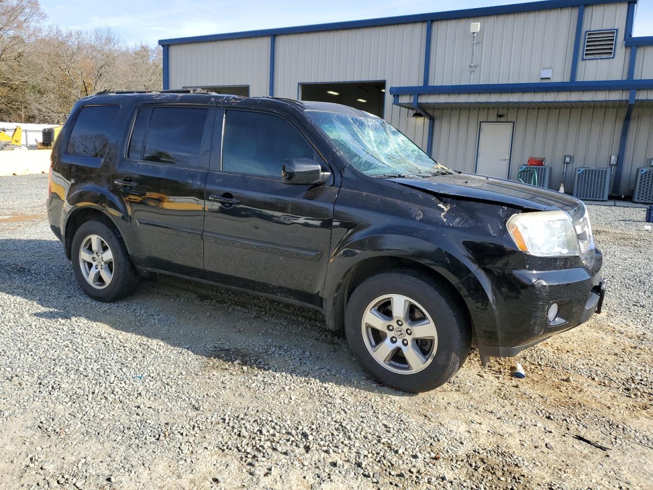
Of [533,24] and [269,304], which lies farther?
[533,24]

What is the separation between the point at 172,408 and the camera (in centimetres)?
305

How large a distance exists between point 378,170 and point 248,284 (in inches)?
53.2

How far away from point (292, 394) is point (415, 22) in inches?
689

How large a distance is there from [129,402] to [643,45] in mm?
17401

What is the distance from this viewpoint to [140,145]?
451 cm

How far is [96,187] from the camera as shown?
4.68 metres

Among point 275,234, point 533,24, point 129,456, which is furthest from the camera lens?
point 533,24

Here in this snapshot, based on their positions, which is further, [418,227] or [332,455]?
[418,227]

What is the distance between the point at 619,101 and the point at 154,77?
44490mm

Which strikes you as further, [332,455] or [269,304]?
[269,304]

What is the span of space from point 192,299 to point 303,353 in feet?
5.54

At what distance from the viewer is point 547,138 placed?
665 inches

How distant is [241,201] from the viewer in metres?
3.87

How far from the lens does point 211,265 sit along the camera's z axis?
4141mm

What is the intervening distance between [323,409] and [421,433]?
0.60m

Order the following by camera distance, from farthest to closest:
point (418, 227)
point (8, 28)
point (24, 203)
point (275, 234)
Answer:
point (8, 28)
point (24, 203)
point (275, 234)
point (418, 227)

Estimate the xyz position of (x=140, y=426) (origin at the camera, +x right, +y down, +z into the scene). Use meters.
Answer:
(-1.05, 1.02, 2.84)

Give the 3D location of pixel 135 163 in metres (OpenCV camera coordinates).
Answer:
(-1.69, -0.72, 4.48)

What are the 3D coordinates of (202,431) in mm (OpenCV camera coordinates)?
(-688, 1036, 2816)

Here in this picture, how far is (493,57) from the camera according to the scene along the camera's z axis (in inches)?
668

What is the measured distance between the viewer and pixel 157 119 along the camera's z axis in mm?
4473

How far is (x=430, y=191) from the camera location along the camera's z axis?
3.28 m
